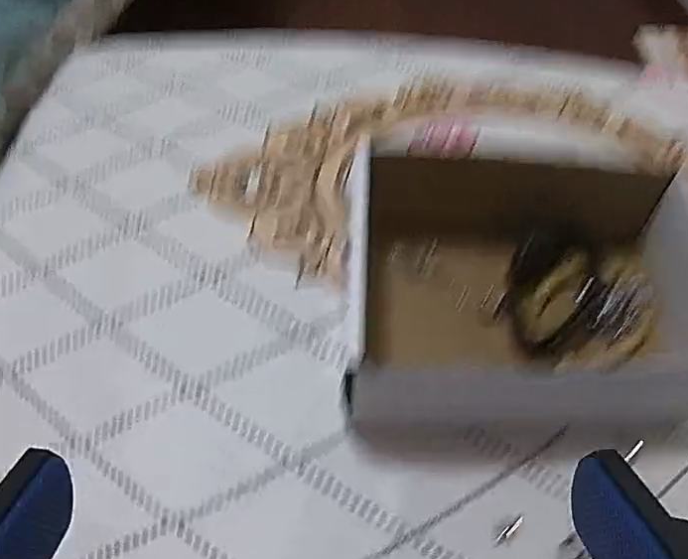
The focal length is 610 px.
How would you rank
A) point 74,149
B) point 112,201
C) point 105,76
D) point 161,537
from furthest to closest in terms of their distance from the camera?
point 105,76, point 74,149, point 112,201, point 161,537

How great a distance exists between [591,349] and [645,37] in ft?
2.82

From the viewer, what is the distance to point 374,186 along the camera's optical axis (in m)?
0.31

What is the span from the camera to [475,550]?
0.824ft

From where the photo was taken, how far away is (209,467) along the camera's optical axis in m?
0.27

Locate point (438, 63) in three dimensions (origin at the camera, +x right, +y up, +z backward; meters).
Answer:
(0.073, 0.165, -0.443)

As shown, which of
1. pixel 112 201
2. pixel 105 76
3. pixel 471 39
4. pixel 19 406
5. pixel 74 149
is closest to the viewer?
pixel 19 406

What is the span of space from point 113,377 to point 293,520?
0.12 metres

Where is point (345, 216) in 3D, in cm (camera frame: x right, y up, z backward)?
(0.1, 3.7, -35.6)

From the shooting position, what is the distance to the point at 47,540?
0.09 meters

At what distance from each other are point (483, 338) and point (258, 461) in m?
0.13

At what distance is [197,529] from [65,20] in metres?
0.47

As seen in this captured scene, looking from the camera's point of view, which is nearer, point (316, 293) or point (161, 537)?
point (161, 537)

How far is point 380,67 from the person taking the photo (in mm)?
439

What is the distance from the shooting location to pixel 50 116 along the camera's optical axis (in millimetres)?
408

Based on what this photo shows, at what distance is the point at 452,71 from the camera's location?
1.438 feet

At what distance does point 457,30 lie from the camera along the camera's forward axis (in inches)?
48.63

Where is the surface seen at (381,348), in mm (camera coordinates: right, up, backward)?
(19, -35, -307)

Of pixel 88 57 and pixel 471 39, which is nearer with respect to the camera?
pixel 88 57

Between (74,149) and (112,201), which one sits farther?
(74,149)

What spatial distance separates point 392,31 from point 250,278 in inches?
41.26

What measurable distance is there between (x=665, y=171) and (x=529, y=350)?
122 millimetres

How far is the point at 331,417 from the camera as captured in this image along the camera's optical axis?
28.7cm
